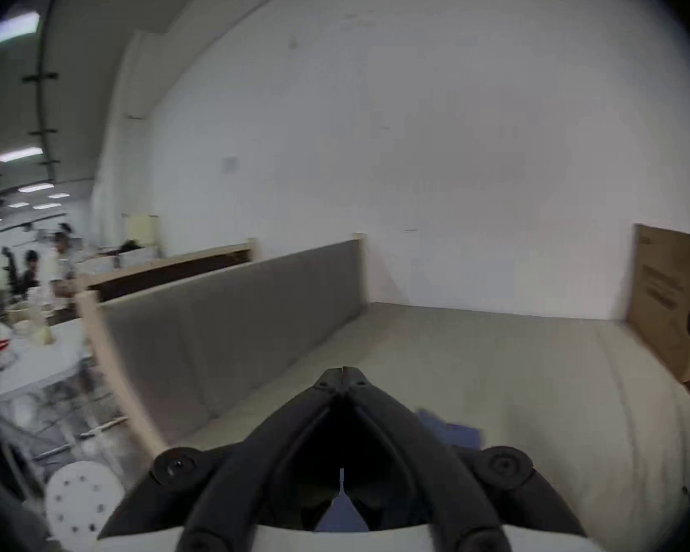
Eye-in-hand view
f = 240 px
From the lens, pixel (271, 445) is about 5.5 centimetres away.
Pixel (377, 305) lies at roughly 126.8 centimetres from the camera.
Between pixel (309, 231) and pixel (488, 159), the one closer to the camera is pixel (488, 159).
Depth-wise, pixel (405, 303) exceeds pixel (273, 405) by 69.5 centimetres.
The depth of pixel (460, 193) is 97.9 centimetres.
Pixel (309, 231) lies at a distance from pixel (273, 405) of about 106.8 centimetres.
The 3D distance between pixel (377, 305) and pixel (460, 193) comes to 71.8 centimetres.
